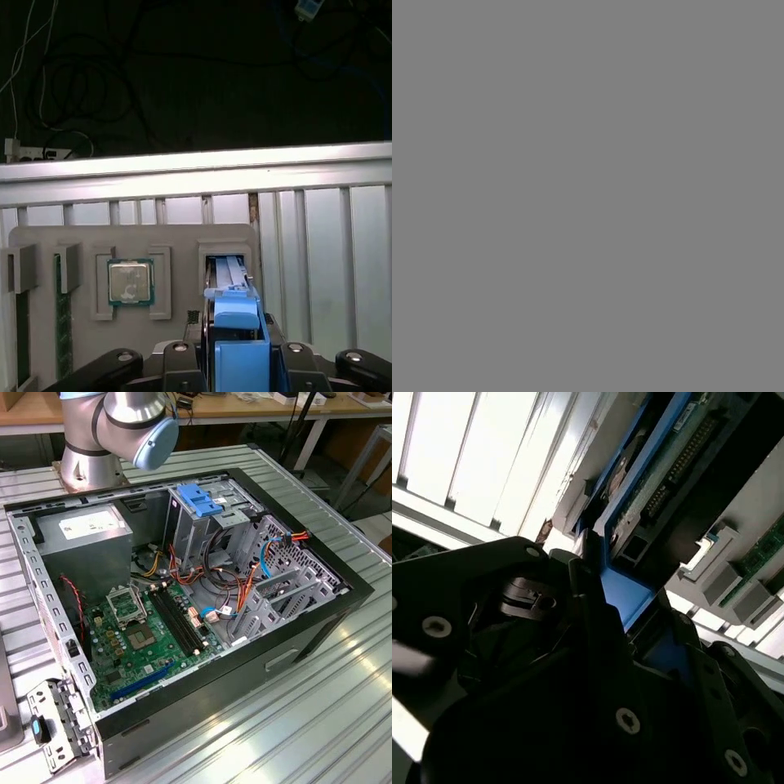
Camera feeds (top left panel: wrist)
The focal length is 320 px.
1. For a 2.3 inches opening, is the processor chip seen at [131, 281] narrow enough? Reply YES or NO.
YES
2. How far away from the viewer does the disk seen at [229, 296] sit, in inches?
5.7 inches
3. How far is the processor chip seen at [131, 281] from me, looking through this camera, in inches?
10.1 inches
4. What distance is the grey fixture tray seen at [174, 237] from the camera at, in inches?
10.6 inches
